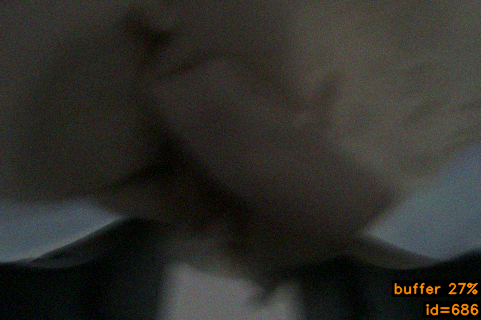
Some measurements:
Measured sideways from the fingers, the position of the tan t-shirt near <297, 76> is 2.1cm to the right.
